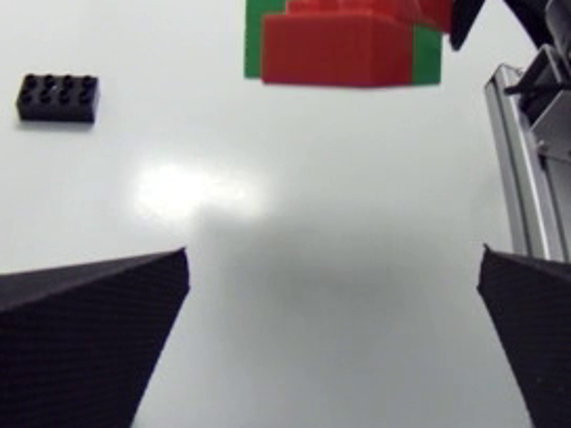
In this image, the depth of point (450, 229) is roughly 14.0 inches.
The camera depth at point (393, 345) is 11.8 inches.
Depth-wise, of point (40, 332) and point (141, 101), the nearer is point (40, 332).
